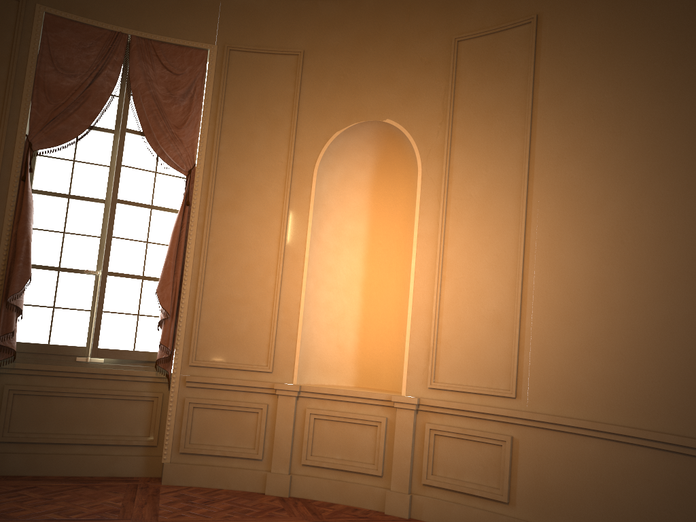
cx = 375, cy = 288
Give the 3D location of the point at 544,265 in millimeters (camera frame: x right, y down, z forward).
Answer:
(1168, -162, 4168)

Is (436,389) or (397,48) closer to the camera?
(436,389)

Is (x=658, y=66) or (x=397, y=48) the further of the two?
(x=397, y=48)

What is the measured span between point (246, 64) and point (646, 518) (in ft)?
15.2

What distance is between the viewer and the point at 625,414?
142 inches

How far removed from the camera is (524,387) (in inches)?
163

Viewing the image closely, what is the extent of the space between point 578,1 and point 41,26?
4.17 metres

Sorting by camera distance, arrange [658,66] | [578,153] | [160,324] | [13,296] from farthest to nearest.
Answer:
[160,324]
[13,296]
[578,153]
[658,66]

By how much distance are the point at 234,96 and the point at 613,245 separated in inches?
134

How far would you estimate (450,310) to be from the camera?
4.58 meters

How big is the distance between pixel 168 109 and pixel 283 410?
276cm

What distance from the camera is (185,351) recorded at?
5.03m

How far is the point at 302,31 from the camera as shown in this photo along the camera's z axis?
5327 mm

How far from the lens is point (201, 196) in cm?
517

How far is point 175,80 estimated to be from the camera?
205 inches

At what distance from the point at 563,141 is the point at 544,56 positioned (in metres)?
0.71

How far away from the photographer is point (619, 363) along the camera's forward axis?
3.67m

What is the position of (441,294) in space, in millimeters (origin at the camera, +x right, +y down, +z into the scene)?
(505, 45, 4640)

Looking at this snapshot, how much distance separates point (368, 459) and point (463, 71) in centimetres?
317

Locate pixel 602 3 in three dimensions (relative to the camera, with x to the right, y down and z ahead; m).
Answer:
(1.54, -1.95, 4.10)

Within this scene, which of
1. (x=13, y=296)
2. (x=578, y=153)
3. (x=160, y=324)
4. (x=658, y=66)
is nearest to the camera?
(x=658, y=66)

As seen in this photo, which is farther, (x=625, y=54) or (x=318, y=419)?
(x=318, y=419)

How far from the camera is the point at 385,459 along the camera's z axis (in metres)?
4.68
